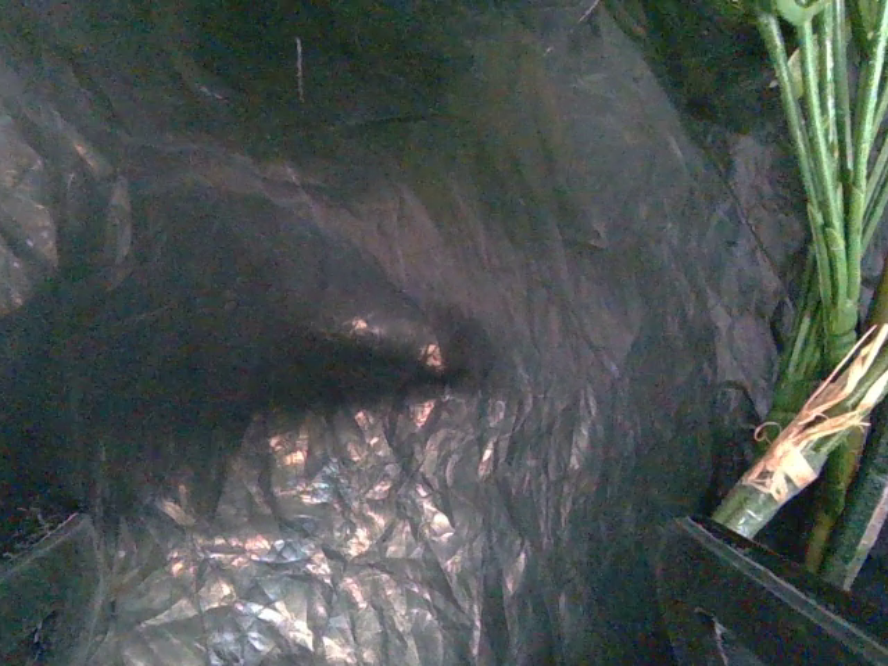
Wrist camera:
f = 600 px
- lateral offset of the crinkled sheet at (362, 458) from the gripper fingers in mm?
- left: 3 millimetres
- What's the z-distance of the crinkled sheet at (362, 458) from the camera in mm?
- 122 millimetres
